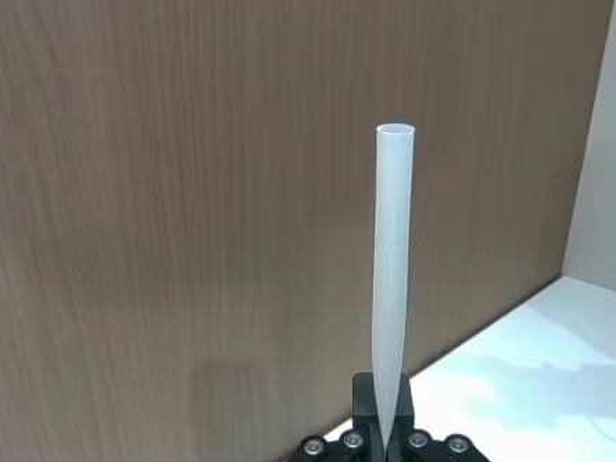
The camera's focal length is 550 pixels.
depth reading for the straw at 390,294 (cm) = 14
the surface at 600,164 to the straw at 390,294 dist (cm) = 67
camera depth of the surface at 181,0 (cm) = 28
the surface at 423,394 camera distance (cm) = 51
camera-to-surface at 409,300 distance (cm) = 50
closer one (the surface at 600,164, the surface at 447,17) = surface at 447,17
measured depth of the surface at 533,430 (cm) = 46
